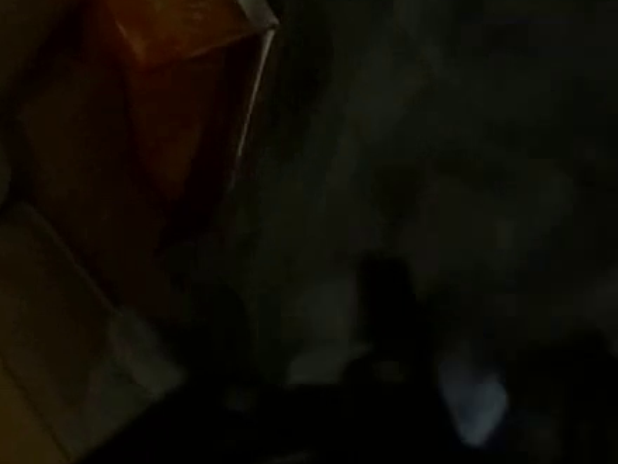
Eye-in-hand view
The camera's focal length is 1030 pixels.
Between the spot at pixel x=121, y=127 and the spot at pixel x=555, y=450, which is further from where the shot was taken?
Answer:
spot at pixel x=121, y=127
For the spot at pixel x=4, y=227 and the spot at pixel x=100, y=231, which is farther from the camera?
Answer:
spot at pixel x=100, y=231
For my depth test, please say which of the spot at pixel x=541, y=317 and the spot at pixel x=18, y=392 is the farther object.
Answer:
spot at pixel x=18, y=392
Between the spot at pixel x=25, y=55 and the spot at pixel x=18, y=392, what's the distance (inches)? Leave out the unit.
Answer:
13.7
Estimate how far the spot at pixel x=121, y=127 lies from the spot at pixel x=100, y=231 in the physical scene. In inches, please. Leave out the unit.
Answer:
8.0
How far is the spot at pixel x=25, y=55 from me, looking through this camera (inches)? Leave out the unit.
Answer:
37.7
